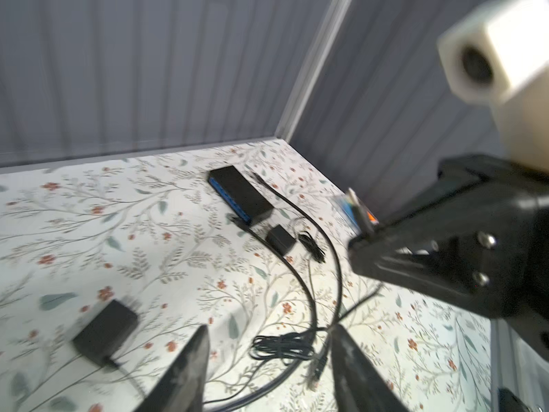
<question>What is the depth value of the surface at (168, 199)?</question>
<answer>413 millimeters</answer>
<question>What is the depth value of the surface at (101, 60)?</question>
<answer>357 millimeters</answer>
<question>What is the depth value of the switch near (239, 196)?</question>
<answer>456 millimeters</answer>
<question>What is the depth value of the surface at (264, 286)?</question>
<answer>371 millimeters</answer>
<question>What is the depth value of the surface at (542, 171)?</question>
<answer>116 millimeters</answer>
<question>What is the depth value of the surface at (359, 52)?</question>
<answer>616 millimeters</answer>
